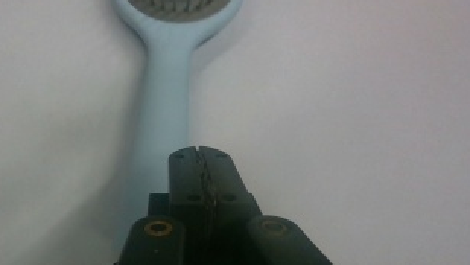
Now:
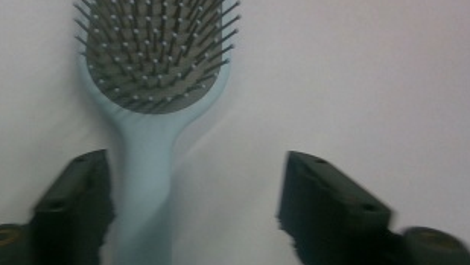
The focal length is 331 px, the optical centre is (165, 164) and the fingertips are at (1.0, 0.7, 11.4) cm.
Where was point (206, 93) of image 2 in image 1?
[222, 7]
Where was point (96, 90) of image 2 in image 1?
[125, 2]
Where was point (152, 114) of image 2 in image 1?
[174, 23]
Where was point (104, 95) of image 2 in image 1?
[132, 5]
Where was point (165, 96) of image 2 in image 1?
[186, 6]
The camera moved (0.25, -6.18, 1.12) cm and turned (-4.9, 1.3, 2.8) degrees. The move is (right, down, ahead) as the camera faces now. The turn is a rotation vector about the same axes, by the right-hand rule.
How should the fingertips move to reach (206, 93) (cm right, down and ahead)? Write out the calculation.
Same point in image 1: (222, 7)
Lens distortion: small
Without the rotation = (222, 7) rotated by (4.9, -1.3, -2.8) degrees = (208, -31)
Disparity in y = -31 - 93 = -124 px
Pixels from centre = -31 - 164 = -195 px
Depth = (focal length × move down - pixels from centre × move ahead) / disparity = (331 × (-6.18) - (-195) × 1.12) / (-124) = (-2045.58 - (-218.4)) / (-124) = -1827.18 / (-124) = 14.7 cm
Right of the camera = (x - centre x) × depth / focal length = (206 - 165) × 14.7 / 331 = 1.8 cm
Down from the camera = (y - centre y) × depth / focal length = (93 - 164) × 14.7 / 331 = -3.2 cm
Offset = (right, down, depth) - fingertips = (1.8, -3.2, 14.7) - (1.0, 0.7, 11.4) = (0.8, -3.9, 3.3) cm
Between the fingers? no
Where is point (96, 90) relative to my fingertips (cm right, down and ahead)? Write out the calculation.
Same point in image 1: (125, 2)
Lens distortion: small
Without the rotation = (125, 2) rotated by (4.9, -1.3, -2.8) degrees = (106, -33)
Disparity in y = -33 - 90 = -123 px
Pixels from centre = -33 - 164 = -197 px
Depth = (focal length × move down - pixels from centre × move ahead) / disparity = (331 × (-6.18) - (-197) × 1.12) / (-123) = (-2045.58 - (-220.64)) / (-123) = -1824.94 / (-123) = 14.8 cm
Right of the camera = (x - centre x) × depth / focal length = (96 - 165) × 14.8 / 331 = -3.1 cm
Down from the camera = (y - centre y) × depth / focal length = (90 - 164) × 14.8 / 331 = -3.3 cm
Offset = (right, down, depth) - fingertips = (-3.1, -3.3, 14.8) - (1.0, 0.7, 11.4) = (-4.1, -4.0, 3.4) cm
Between the fingers? no
